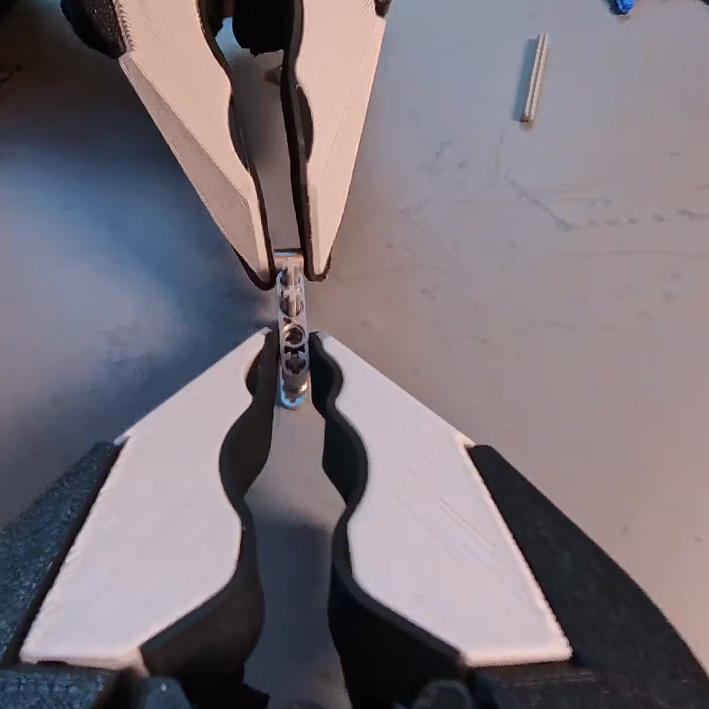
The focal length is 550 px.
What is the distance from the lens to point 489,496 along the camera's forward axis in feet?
0.284

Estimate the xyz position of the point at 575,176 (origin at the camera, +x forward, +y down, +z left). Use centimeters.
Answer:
(20.0, -5.8, -7.3)

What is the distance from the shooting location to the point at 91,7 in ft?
0.417

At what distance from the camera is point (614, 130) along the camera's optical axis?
0.207 meters

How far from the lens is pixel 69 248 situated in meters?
0.209

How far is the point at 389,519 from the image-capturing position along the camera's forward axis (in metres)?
0.081

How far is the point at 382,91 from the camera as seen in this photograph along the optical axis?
225mm

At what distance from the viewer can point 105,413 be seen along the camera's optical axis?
0.179 m

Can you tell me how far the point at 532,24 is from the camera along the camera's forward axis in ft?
0.758

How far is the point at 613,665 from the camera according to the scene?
6.4 cm
